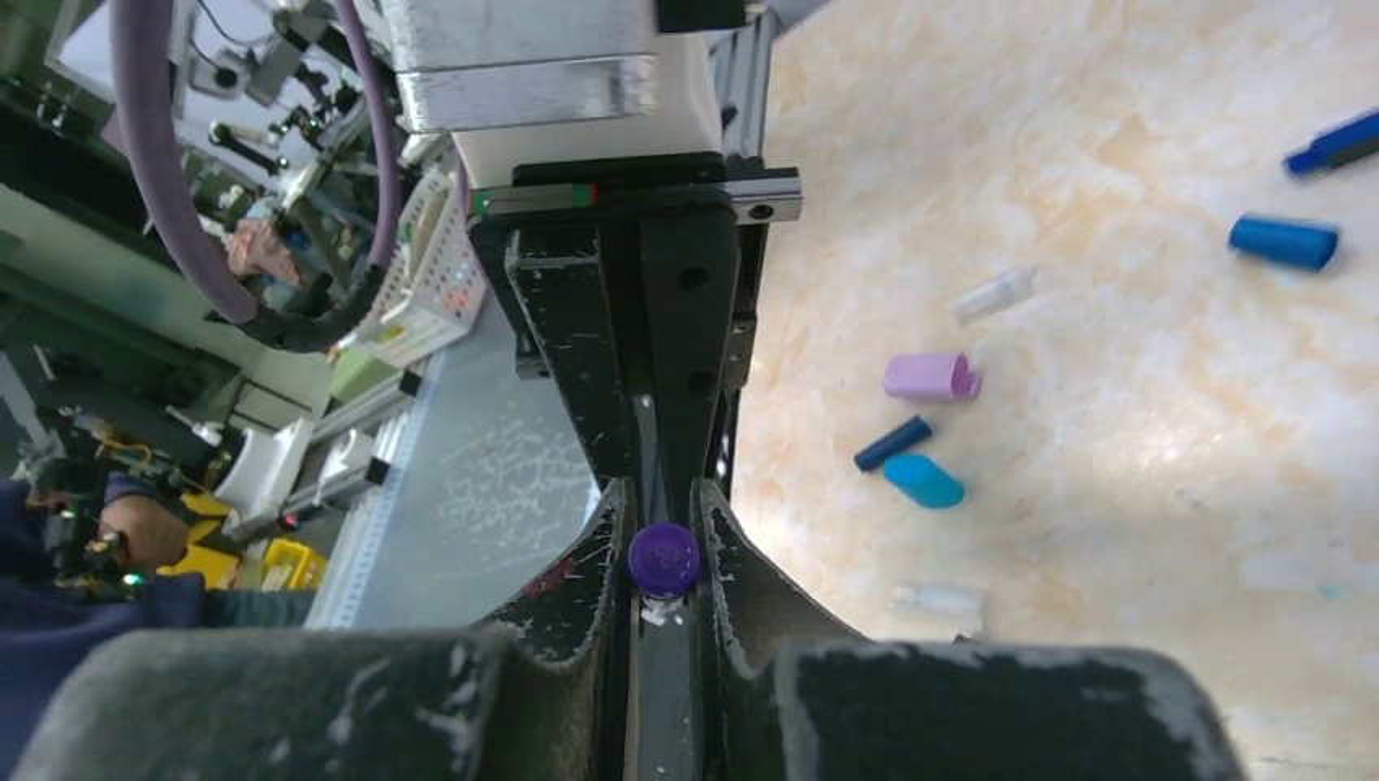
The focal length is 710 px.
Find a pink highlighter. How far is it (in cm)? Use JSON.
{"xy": [930, 375], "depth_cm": 34.5}
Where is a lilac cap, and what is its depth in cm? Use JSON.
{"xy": [662, 554], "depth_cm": 10.1}
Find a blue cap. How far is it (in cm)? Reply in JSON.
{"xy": [1290, 243], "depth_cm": 26.5}
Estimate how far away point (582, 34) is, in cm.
10.5
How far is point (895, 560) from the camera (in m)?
0.332
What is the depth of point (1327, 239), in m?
0.256
